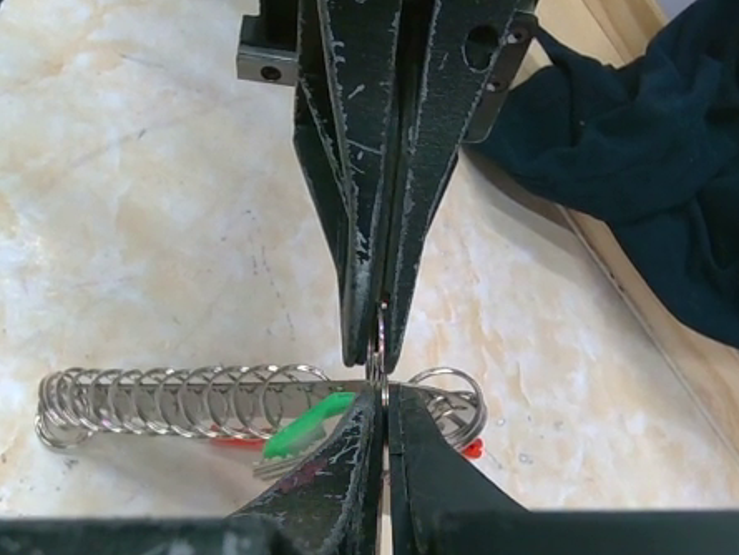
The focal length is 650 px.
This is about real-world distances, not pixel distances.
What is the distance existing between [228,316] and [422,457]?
209 millimetres

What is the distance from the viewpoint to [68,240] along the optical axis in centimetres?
27.2

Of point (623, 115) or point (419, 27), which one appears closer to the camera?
point (419, 27)

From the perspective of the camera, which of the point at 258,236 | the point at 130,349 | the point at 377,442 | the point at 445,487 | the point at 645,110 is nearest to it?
the point at 445,487

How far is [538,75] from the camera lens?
0.420m

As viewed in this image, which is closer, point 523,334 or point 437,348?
point 437,348

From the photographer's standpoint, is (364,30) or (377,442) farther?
(364,30)

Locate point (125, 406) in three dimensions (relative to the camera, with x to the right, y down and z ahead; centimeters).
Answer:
(-7.6, 4.0, 20.5)

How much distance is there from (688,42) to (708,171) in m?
0.096

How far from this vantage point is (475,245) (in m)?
0.402

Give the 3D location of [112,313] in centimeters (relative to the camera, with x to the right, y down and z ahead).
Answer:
(-10.4, 1.5, 26.9)

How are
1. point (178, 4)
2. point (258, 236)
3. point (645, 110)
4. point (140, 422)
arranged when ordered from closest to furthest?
1. point (140, 422)
2. point (258, 236)
3. point (178, 4)
4. point (645, 110)

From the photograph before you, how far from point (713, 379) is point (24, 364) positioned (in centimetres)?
42.7

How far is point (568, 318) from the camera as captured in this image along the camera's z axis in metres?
0.423

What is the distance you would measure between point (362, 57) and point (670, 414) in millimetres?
396

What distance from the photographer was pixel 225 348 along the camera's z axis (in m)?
0.289

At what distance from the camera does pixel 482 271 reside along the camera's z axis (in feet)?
1.298

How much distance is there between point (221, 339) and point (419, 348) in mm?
108

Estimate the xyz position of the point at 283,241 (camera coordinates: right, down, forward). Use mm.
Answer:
(-42, -17, 327)

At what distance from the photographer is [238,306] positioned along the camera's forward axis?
300mm

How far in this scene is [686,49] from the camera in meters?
0.442

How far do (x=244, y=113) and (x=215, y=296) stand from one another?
10.6 cm

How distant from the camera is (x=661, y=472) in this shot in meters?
0.414
